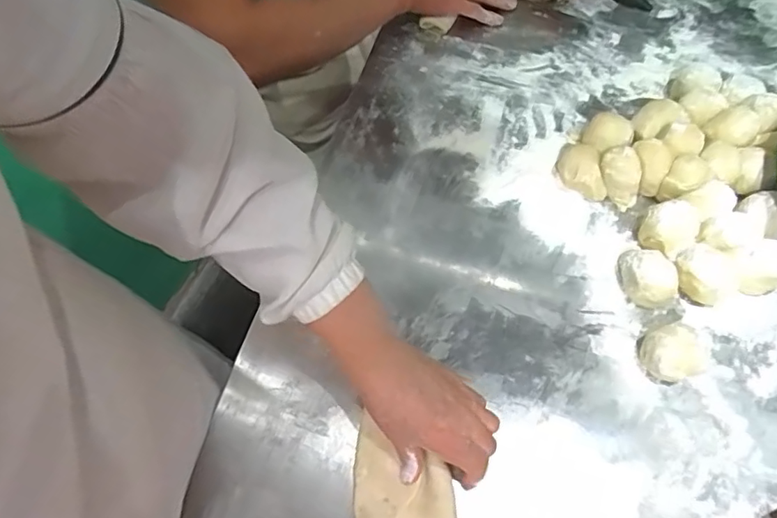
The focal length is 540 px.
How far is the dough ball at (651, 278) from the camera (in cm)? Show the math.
Opposite edges: (617, 278), (678, 278)
Actual size ≈ 6.3 cm
Apparent size = 678 - 617 = 61 px
Depth = focal length * actual size / apparent size = 540 * 6.3 / 61 = 55.8 cm
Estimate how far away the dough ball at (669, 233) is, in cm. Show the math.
Opposite edges: (687, 202), (665, 255)
Actual size ≈ 6.3 cm
Apparent size = sqrt((687 - 665)^2 + (255 - 202)^2) = 57 px
Depth = focal length * actual size / apparent size = 540 * 6.3 / 57 = 59.7 cm
